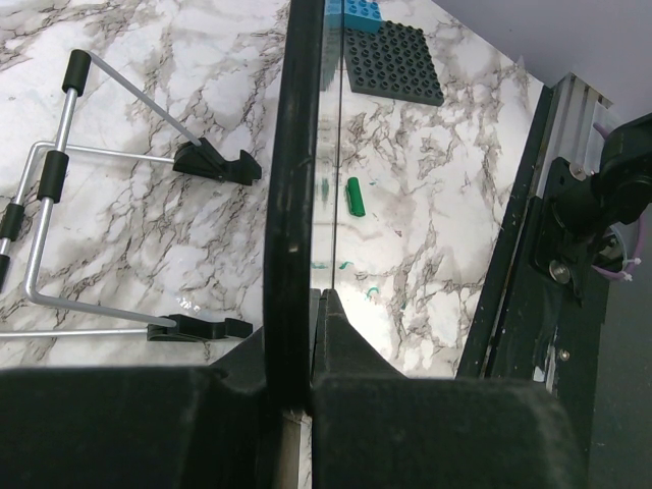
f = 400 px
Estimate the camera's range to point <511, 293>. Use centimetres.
43.5 cm.
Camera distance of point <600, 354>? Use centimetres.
44.3 cm.
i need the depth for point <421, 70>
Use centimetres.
51.3 cm.
